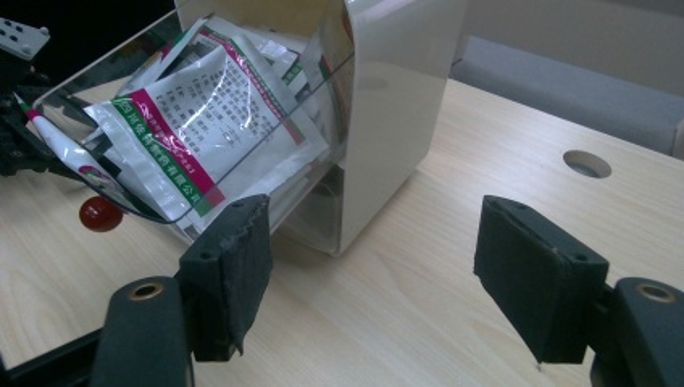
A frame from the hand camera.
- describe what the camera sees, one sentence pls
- A robot gripper's two dark jaws are open over a light wood table, in front of a white container with a clear front holding printed plastic packets.
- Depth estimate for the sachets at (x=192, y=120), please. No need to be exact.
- Roughly 151 mm.
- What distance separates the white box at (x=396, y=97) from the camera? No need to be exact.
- Maybe 212 mm.
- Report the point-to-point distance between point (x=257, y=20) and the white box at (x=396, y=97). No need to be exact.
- ~119 mm
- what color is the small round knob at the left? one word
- Red
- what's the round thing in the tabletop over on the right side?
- A hole in the table
